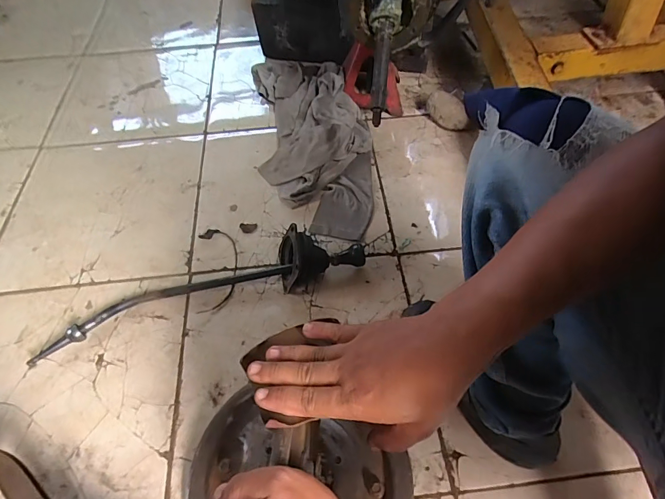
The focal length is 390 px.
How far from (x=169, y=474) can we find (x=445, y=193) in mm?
703

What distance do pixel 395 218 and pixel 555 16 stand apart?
2.551 feet

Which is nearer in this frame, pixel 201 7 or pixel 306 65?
pixel 306 65

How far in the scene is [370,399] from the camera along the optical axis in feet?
0.908

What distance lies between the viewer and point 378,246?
2.521 feet

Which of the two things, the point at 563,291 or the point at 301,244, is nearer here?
the point at 563,291

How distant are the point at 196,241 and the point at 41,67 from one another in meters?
0.715

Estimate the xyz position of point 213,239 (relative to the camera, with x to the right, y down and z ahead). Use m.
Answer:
(-0.237, -0.019, 0.776)

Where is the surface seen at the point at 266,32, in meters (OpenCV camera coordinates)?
(-0.173, -0.565, 1.015)

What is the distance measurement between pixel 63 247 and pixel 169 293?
25.3 centimetres

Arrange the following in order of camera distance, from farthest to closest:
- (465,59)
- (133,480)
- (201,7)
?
1. (201,7)
2. (465,59)
3. (133,480)

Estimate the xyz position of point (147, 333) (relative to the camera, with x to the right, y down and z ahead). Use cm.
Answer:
(-32.0, 14.5, 67.5)

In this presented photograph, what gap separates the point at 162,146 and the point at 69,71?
1.379 ft

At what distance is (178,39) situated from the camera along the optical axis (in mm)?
1115

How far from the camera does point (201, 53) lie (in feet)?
3.551

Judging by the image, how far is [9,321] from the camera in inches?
26.56

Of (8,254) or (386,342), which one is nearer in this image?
(386,342)

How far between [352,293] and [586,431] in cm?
41.3

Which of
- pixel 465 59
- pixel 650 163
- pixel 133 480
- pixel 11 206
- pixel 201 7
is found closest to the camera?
pixel 650 163

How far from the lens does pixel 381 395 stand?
10.78 inches

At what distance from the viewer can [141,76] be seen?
1.014 metres

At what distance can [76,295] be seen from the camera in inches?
27.82

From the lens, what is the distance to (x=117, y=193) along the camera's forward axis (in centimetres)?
82.8
